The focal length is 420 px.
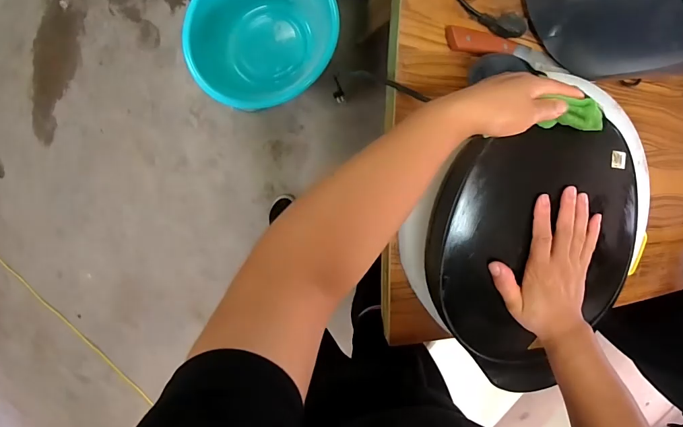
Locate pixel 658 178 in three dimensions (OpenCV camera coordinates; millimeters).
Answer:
(562, -61, 582)

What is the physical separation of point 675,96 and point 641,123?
0.378ft

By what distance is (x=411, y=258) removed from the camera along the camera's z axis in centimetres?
50.3

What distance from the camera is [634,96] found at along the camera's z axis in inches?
20.81

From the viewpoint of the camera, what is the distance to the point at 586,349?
1.193 ft

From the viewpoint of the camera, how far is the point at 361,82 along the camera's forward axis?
1.162 meters

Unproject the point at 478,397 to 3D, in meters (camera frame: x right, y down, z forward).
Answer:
(0.375, 0.550, 1.084)

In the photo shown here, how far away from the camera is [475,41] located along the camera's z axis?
0.466m

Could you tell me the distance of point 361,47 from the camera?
1.143 metres

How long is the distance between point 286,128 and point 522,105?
933mm

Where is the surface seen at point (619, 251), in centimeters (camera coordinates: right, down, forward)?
(43.7, 6.6, 55.0)

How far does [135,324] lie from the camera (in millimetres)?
1432

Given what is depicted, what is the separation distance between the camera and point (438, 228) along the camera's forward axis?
0.418 meters

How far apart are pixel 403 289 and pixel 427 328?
6.8cm

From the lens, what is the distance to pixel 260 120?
3.796ft

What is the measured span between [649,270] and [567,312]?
400mm
